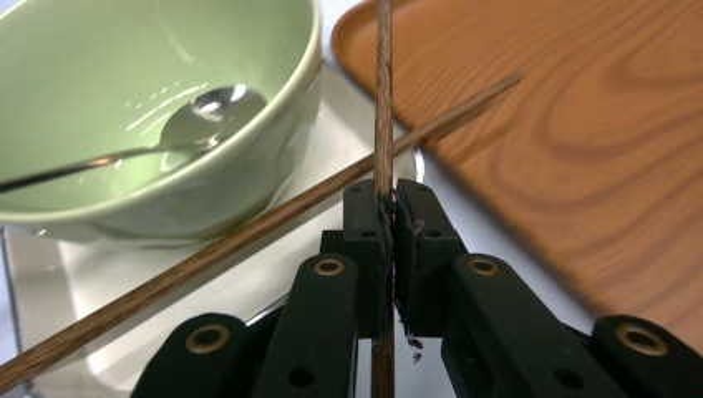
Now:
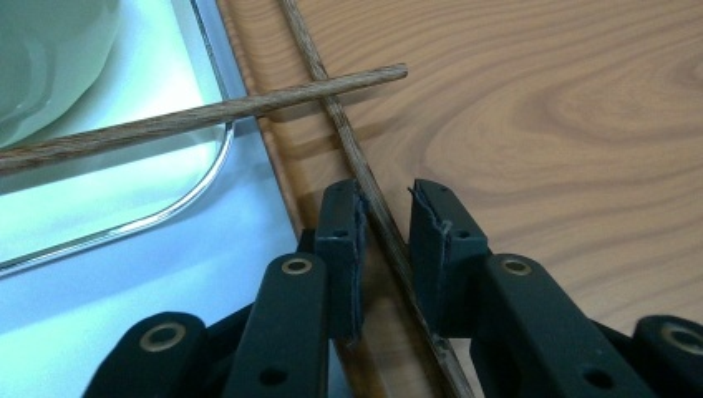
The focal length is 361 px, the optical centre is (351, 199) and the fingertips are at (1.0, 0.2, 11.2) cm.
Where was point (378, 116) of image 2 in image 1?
[499, 120]
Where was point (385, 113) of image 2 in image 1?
[502, 117]
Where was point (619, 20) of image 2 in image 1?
out of view
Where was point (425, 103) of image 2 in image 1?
[531, 99]
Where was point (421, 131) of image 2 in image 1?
[538, 119]
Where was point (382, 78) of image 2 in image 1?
[506, 86]
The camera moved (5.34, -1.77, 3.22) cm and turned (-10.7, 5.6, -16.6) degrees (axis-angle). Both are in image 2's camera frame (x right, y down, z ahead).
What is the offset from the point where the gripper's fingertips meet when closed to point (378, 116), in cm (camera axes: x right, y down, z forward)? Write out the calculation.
Same point in image 1: (499, 120)
Lens distortion: small
Without the rotation = (499, 120) rotated by (10.7, -5.6, 16.6) degrees = (492, 93)
Disparity in x = 492 - 378 = 114 px
Pixels from centre = 492 - 351 = 141 px
Depth = (focal length * move right - pixels from centre * move ahead) / disparity = (361 * 5.34 - 141 * 3.22) / 114 = (1927.74 - 454.02) / 114 = 1473.72 / 114 = 12.9 cm
Right of the camera = (x - centre x) * depth / focal length = (378 - 351) * 12.9 / 361 = 1.0 cm
Down from the camera = (y - centre y) * depth / focal length = (116 - 199) * 12.9 / 361 = -3.0 cm
From the fingertips = (right, down, depth) - fingertips = (1.0, -3.0, 12.9) - (1.0, 0.2, 11.2) = (0.0, -3.2, 1.7) cm
Would closing now pinch that exact spot? no
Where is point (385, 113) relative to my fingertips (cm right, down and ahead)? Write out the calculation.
Same point in image 1: (502, 117)
Lens distortion: small
Without the rotation = (502, 117) rotated by (10.7, -5.6, 16.6) degrees = (495, 91)
Disparity in x = 495 - 385 = 110 px
Pixels from centre = 495 - 351 = 144 px
Depth = (focal length * move right - pixels from centre * move ahead) / disparity = (361 * 5.34 - 144 * 3.22) / 110 = (1927.74 - 463.68) / 110 = 1464.06 / 110 = 13.3 cm
Right of the camera = (x - centre x) * depth / focal length = (385 - 351) * 13.3 / 361 = 1.3 cm
Down from the camera = (y - centre y) * depth / focal length = (113 - 199) * 13.3 / 361 = -3.2 cm
From the fingertips = (right, down, depth) - fingertips = (1.3, -3.2, 13.3) - (1.0, 0.2, 11.2) = (0.3, -3.4, 2.1) cm
Would closing now pinch that exact spot? no
